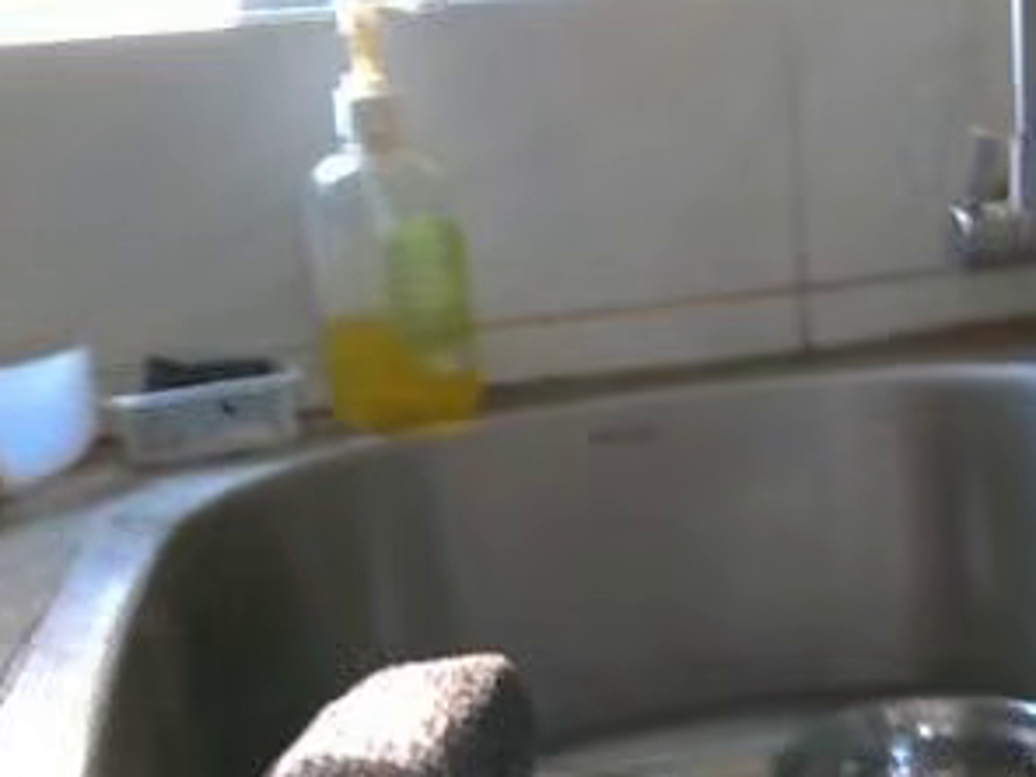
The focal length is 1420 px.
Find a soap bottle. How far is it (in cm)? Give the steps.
Location: (379, 218)
Endpoints: (311, 220), (450, 204)
Size in pixels = √((450 - 311)² + (220 - 204)²) = 140 px
Actual size ≈ 6.2 cm
Depth = focal length · actual size / size in pixels = 1420 · 6.2 / 140 = 62.9 cm
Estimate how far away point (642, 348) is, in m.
0.744
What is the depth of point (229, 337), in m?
0.686
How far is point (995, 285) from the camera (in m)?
0.785
